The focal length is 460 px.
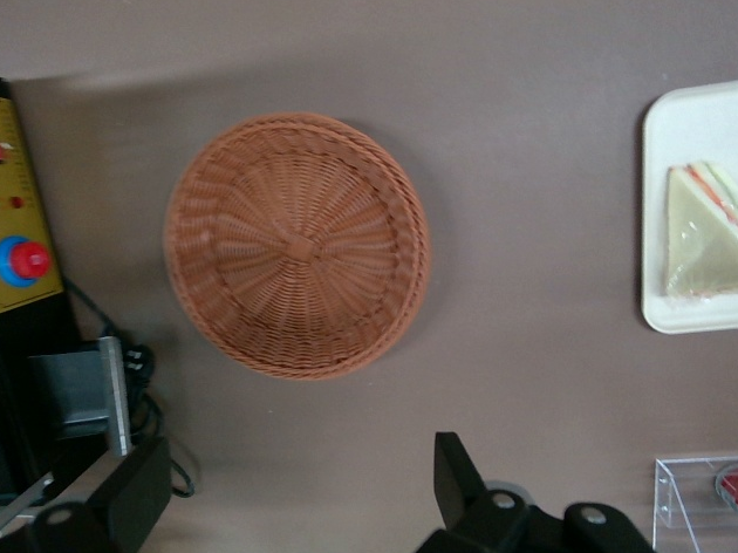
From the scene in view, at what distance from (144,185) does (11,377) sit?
25.5 centimetres

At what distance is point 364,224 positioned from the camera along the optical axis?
520mm

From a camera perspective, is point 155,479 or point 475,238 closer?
point 155,479

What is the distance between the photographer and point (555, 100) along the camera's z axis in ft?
1.596

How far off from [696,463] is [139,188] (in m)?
0.769

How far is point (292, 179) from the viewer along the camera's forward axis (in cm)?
51.6

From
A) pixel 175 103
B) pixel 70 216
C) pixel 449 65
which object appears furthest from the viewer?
pixel 70 216

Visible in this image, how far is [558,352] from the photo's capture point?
1.802 feet

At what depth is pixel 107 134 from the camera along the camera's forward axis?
538 millimetres

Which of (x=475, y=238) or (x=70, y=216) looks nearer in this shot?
(x=475, y=238)

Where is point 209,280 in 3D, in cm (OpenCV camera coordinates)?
(-19.0, 0.5, 53.9)

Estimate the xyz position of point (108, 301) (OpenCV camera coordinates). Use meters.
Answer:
(-0.339, 0.033, 0.588)

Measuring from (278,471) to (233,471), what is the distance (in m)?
0.064

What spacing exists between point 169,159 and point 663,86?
552 mm

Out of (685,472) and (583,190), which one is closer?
(583,190)

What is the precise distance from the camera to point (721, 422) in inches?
21.67

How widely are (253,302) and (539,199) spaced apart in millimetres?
356

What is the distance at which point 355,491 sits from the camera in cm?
62.0

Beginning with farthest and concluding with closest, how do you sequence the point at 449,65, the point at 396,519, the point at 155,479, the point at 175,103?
the point at 396,519, the point at 175,103, the point at 449,65, the point at 155,479

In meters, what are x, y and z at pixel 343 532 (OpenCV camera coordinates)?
(-0.036, 0.363, 0.637)

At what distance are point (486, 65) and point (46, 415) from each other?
2.107ft

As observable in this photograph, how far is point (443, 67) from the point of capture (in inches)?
19.24

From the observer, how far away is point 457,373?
0.567m
